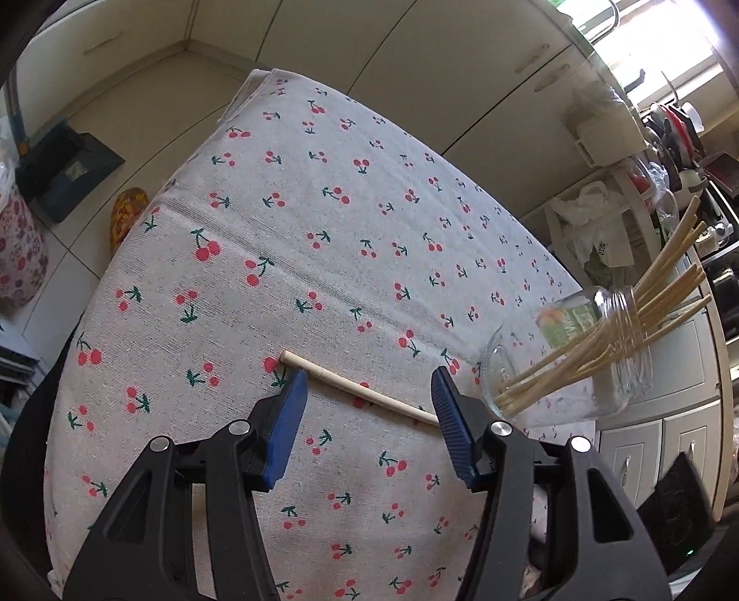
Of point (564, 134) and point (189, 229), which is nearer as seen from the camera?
point (189, 229)

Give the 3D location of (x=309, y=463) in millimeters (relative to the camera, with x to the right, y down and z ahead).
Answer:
(-27, 75, 114)

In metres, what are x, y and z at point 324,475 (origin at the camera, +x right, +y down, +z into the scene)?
(-0.020, 0.083, 0.116)

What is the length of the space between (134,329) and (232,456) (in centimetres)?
7.6

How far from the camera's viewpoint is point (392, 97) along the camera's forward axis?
2.357 feet

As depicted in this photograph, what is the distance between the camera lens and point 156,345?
0.314 feet

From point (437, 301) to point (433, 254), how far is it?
0.124ft

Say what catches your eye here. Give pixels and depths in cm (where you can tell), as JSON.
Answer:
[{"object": "single pale wooden chopstick", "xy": [356, 387], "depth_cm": 13.6}, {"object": "glass jar", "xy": [568, 361]}, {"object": "dark box", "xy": [64, 167]}, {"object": "cherry-print tablecloth", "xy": [323, 208], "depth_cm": 16.5}]

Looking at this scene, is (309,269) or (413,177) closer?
(309,269)

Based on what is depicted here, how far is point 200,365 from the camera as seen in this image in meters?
0.105

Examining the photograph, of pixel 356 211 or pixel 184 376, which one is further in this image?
pixel 356 211

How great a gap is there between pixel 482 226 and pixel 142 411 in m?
0.295

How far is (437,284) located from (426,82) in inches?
30.78

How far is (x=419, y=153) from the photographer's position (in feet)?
0.792

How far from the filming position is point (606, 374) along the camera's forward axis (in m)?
0.109

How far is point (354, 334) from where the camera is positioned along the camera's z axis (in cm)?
15.0

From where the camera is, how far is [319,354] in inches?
5.35

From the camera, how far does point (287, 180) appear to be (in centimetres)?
15.7
